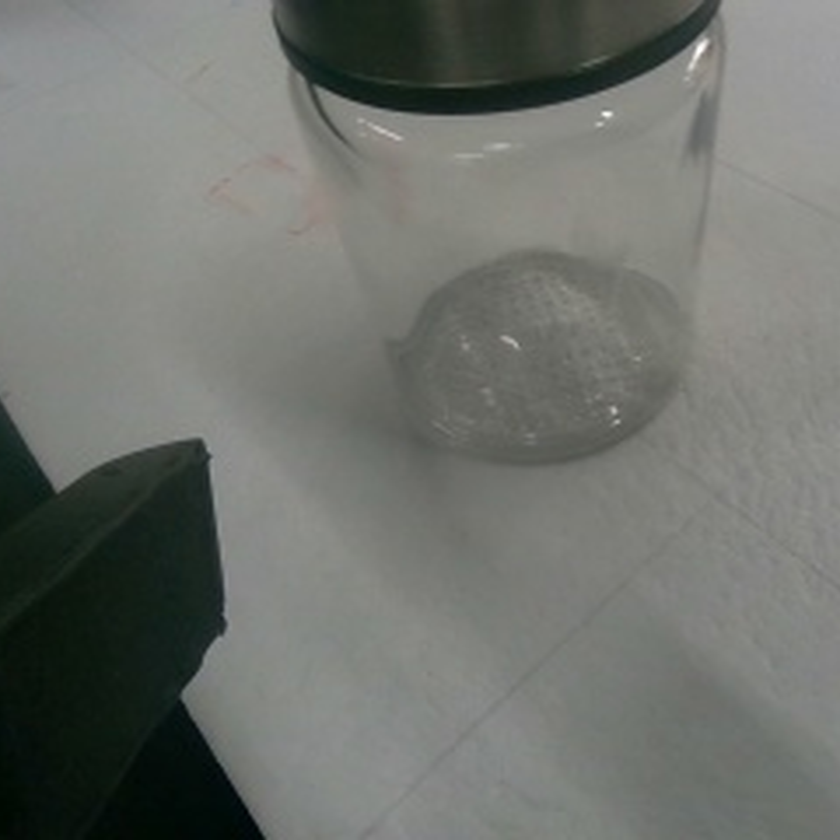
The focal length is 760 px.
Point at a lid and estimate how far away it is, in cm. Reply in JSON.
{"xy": [449, 57], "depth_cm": 10.1}
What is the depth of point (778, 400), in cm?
17.8
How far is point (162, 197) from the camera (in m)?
0.252
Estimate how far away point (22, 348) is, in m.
0.216
